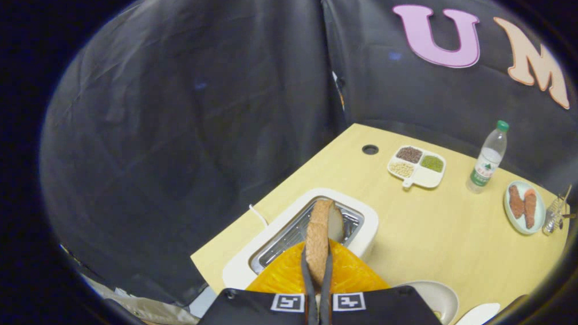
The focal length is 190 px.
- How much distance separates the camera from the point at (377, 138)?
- 596 mm.
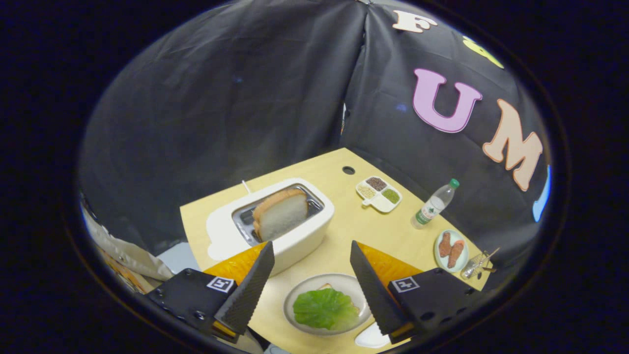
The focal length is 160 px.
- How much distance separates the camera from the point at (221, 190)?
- 701 mm.
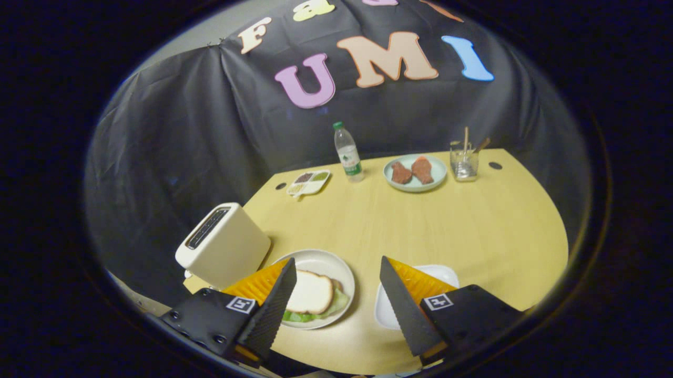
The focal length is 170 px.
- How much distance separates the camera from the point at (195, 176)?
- 630 mm.
